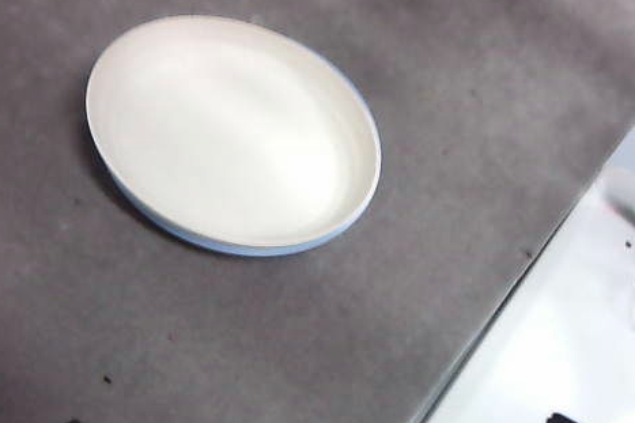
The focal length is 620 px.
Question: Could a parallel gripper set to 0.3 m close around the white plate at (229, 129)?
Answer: yes

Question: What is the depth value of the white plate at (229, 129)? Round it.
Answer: 0.45 m

